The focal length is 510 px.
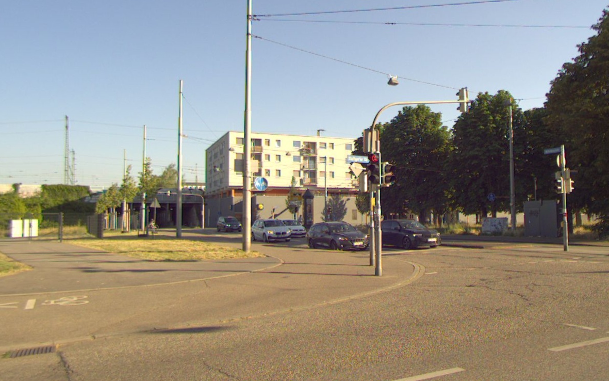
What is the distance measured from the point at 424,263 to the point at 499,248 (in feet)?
20.4

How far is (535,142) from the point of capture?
4621cm

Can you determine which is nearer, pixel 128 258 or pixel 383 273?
pixel 383 273

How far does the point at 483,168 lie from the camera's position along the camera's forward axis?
48.9m

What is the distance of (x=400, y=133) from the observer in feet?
187

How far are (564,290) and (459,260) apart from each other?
6.86 m

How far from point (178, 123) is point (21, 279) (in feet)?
78.3

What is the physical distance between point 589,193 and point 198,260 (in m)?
31.6

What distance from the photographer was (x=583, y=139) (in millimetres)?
33212

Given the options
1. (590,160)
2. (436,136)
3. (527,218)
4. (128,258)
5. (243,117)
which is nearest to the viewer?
(128,258)

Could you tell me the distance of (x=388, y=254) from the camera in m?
18.8

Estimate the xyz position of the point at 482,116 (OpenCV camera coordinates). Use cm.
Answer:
(1714, -677, 4736)

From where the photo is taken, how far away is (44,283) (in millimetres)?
11922

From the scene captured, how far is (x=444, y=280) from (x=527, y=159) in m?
42.0

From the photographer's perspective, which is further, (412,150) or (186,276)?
(412,150)

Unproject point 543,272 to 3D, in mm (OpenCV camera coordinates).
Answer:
(5858, 1931, 11937)

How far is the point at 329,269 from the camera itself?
13.9 metres

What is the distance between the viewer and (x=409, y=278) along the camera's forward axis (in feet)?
39.5

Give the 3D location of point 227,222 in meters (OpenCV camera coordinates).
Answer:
(-8.27, 3.38, 56.41)

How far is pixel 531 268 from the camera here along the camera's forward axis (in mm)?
12807

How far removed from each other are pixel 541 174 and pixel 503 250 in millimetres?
32388

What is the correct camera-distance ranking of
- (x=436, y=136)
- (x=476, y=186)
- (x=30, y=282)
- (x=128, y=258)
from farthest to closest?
(x=436, y=136)
(x=476, y=186)
(x=128, y=258)
(x=30, y=282)

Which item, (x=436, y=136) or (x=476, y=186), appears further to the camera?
(x=436, y=136)
